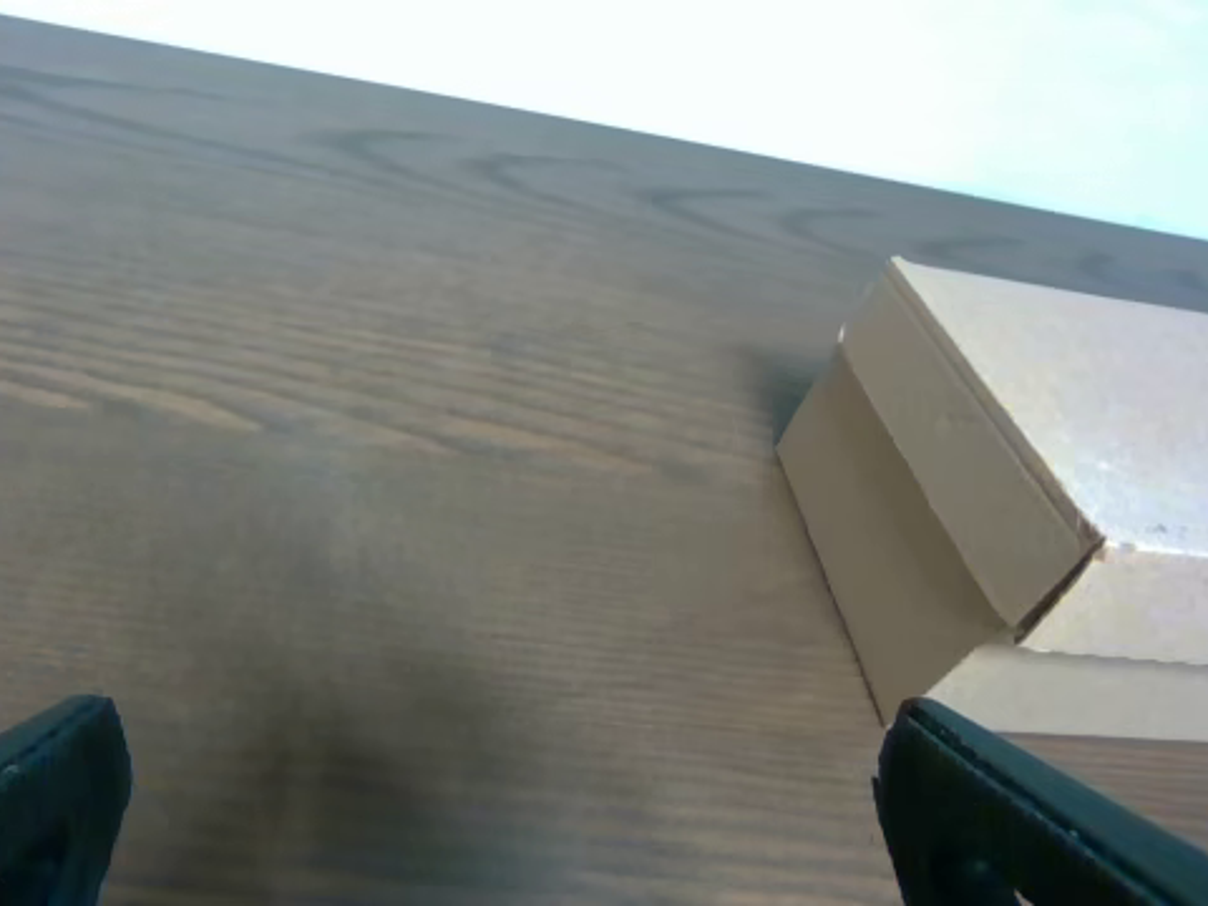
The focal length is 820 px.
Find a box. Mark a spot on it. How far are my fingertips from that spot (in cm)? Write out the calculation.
Where the fingertips would meet: pixel (489, 744), depth ≈ 9.5 cm
Box: pixel (1035, 449), depth ≈ 22.0 cm
Forward = object depth - fingertip depth = 22.0 - 9.5 = 12.5 cm
Right of the fingertips ≈ 14.7 cm
Down from the fingertips ≈ -3.5 cm
Total distance = √(forward² + right² + down²) = √(12.5² + 14.7² + (-3.5)²) = 19.6 cm
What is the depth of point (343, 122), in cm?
50.8
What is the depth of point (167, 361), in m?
0.327
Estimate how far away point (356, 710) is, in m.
0.240
